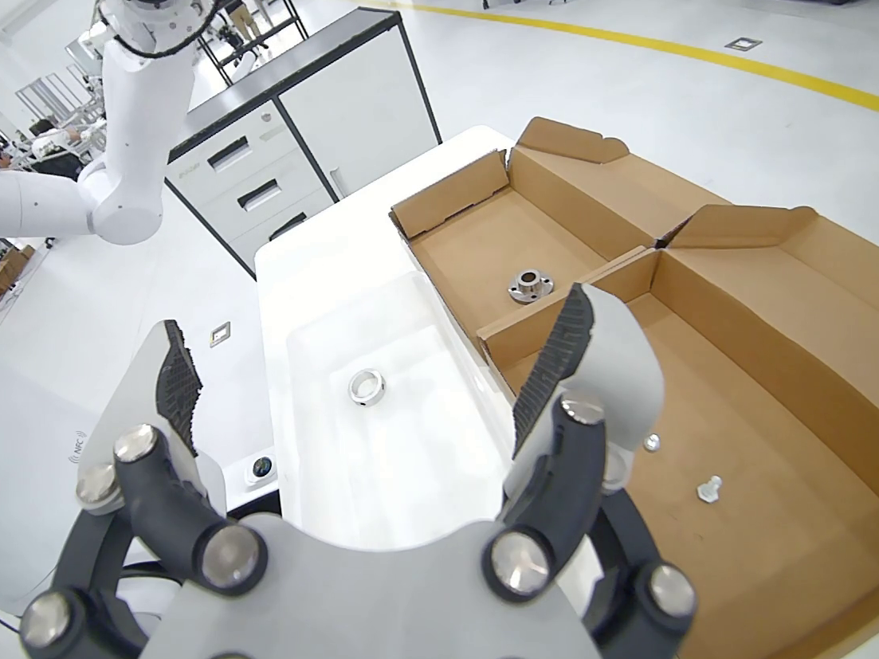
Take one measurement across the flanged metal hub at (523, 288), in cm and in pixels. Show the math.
Physical size ≈ 5.3 cm
Endpoints: (510, 295), (547, 276)
Size in the image = √((547 - 510)² + (295 - 276)²) = 42 px
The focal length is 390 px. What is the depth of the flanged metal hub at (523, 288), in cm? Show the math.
Distance = focal length · physical size / size in the image = 390 · 5.3 / 42 = 49.2 cm
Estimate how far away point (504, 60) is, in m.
2.577
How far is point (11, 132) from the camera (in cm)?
481.6
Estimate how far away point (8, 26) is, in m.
4.416
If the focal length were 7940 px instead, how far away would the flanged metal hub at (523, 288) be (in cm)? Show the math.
Distance = focal length · physical size / size in the image = 7940 · 5.3 / 42 = 1002.0 cm
